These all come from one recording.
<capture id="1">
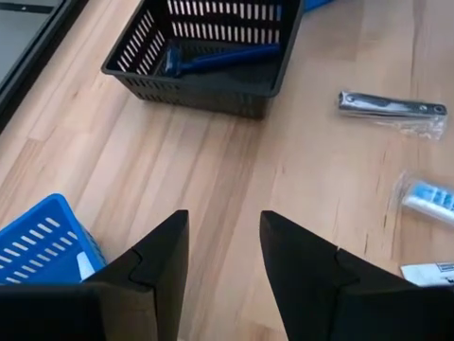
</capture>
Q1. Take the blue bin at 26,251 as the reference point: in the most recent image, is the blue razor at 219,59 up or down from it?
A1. up

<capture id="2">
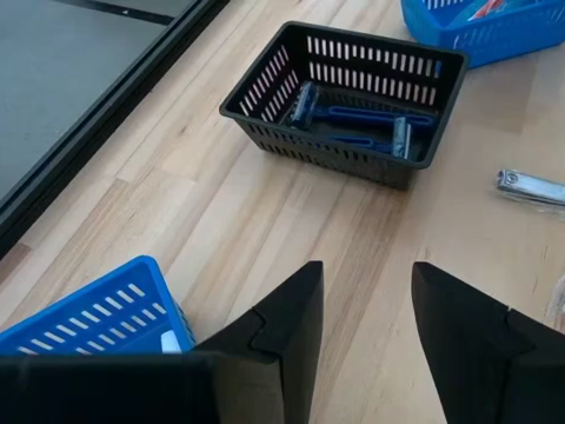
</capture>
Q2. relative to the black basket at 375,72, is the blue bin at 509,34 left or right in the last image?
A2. right

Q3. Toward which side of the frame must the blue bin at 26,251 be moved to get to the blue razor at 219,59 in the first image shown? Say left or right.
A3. right

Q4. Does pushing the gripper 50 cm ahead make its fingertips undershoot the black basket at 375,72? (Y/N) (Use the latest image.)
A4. N

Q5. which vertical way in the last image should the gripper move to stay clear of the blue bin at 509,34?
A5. down

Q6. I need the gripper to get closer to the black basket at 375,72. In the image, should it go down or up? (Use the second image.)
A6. up

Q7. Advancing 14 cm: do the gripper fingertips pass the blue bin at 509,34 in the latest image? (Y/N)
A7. N

